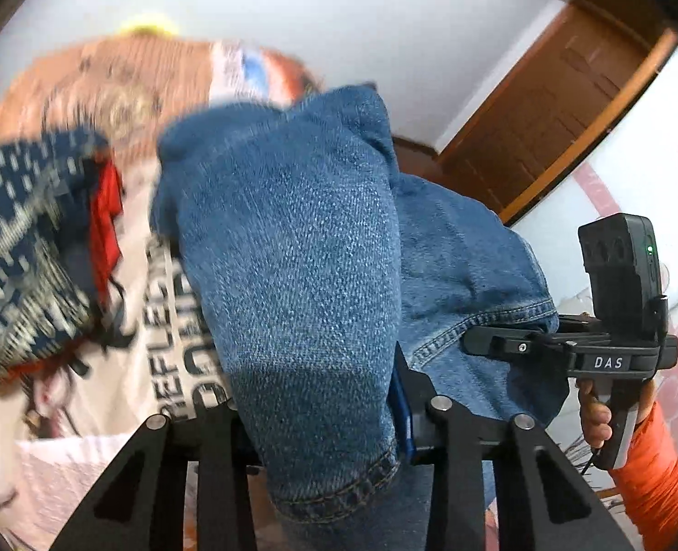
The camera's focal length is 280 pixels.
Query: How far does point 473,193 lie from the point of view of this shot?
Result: 176.6 centimetres from the camera.
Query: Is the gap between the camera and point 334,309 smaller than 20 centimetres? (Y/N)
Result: Y.
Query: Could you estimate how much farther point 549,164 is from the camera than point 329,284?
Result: by 118.4 centimetres
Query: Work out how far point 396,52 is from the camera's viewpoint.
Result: Roughly 114.9 centimetres from the viewpoint.
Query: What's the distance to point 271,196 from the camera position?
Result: Looks like 8.3 centimetres.
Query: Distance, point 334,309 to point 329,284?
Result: Looks like 0.7 centimetres.
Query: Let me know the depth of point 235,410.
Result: Roughly 7.7 centimetres from the viewpoint.
